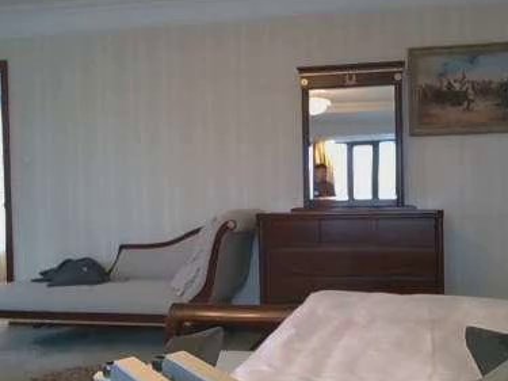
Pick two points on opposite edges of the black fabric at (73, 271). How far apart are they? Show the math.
Physical size ~ 44.4 cm
Endpoints: (39, 274), (105, 270)
Size in the image = sqrt((105 - 39)**2 + (274 - 270)**2) = 66 px
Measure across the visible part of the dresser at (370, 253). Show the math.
Physical size ~ 109.0 cm
Endpoints: (259, 258), (442, 251)
Size in the image = sqrt((442 - 259)**2 + (258 - 251)**2) = 183 px
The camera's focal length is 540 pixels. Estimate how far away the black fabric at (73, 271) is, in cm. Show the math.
Depth = focal length * physical size / size in the image = 540 * 44.4 / 66 = 363.3 cm
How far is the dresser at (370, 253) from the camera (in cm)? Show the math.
Depth = focal length * physical size / size in the image = 540 * 109.0 / 183 = 321.6 cm
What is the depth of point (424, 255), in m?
3.105
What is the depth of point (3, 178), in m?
3.929
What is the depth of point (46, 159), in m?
3.886
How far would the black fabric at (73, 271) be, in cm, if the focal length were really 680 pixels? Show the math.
Depth = focal length * physical size / size in the image = 680 * 44.4 / 66 = 457.5 cm
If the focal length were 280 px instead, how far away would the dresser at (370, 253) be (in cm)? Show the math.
Depth = focal length * physical size / size in the image = 280 * 109.0 / 183 = 166.8 cm
